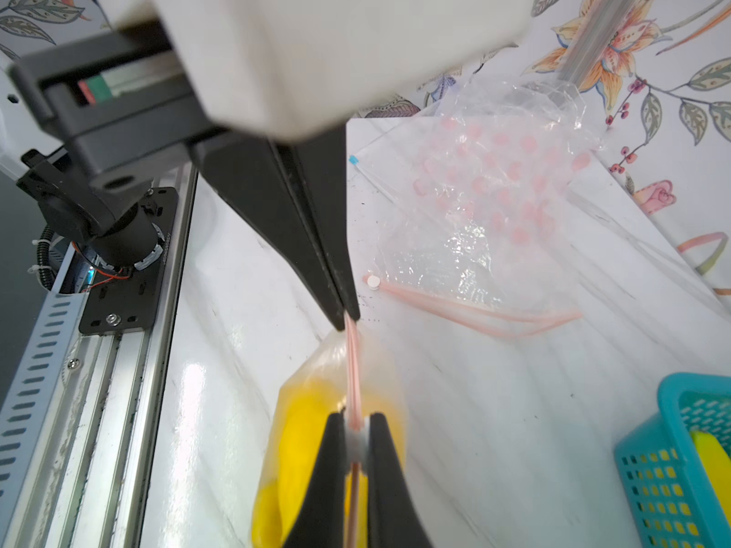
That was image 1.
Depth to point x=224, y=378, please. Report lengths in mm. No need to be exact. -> Point x=224, y=378 sits about 312 millimeters away.
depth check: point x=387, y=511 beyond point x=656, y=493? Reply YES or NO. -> NO.
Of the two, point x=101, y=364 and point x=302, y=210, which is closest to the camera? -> The closer one is point x=302, y=210.
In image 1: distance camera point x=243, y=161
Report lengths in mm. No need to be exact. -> Maybe 79 millimeters.
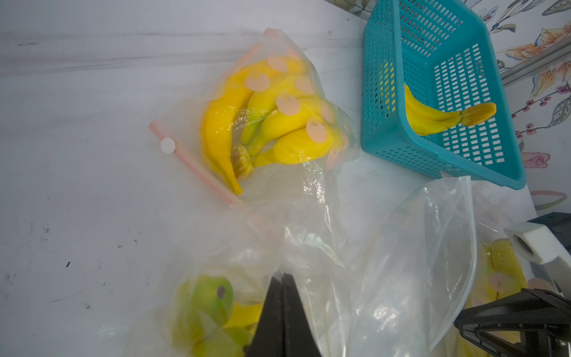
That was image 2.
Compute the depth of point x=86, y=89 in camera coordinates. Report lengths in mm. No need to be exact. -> 212 millimeters or so.
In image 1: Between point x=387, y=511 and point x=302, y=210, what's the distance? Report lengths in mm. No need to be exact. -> About 73 millimeters.
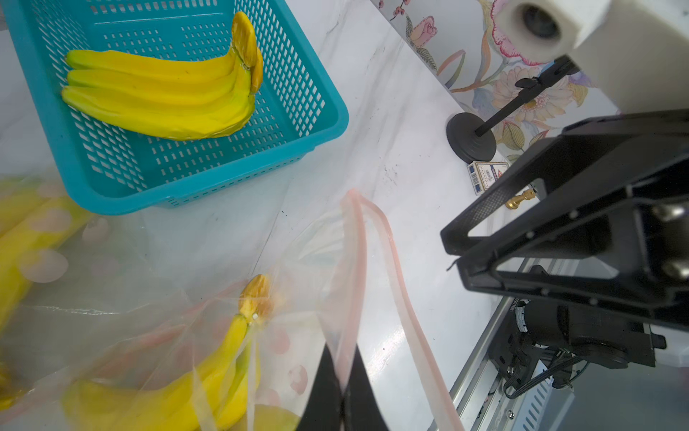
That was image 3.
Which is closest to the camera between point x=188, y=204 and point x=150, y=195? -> The closer one is point x=150, y=195.
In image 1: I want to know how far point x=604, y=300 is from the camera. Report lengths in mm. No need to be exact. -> I'd estimate 415 millimeters.
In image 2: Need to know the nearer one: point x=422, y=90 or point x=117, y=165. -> That would be point x=117, y=165.
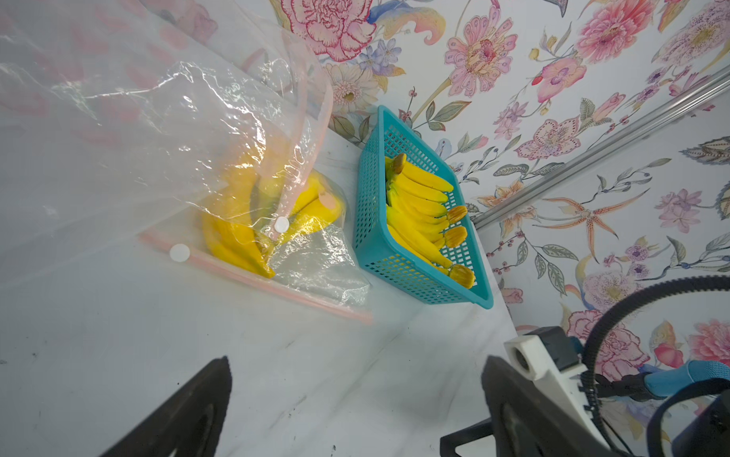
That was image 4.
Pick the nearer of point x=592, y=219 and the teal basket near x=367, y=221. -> It's the teal basket near x=367, y=221.
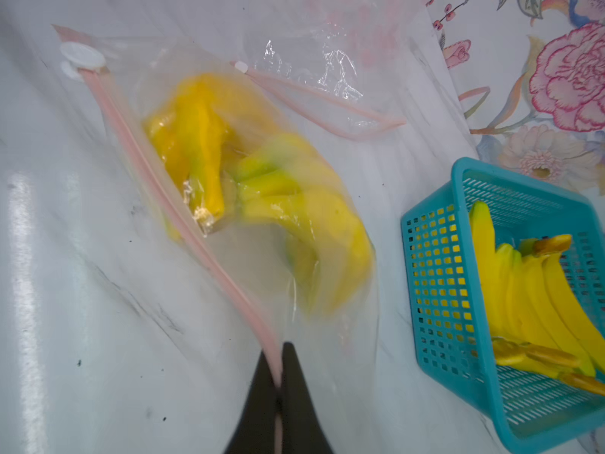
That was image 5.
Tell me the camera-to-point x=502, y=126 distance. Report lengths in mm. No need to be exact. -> It's 527 millimeters away.
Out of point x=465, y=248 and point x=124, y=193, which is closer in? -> That would be point x=124, y=193.
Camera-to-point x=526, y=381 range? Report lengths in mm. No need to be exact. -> Around 365 millimeters.
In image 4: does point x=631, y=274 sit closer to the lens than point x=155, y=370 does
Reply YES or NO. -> NO.
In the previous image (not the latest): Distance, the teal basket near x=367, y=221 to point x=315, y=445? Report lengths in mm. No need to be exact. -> That's roughly 259 millimeters.
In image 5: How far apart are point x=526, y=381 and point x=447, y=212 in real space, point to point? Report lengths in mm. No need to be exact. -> Roughly 241 millimeters in a straight line.
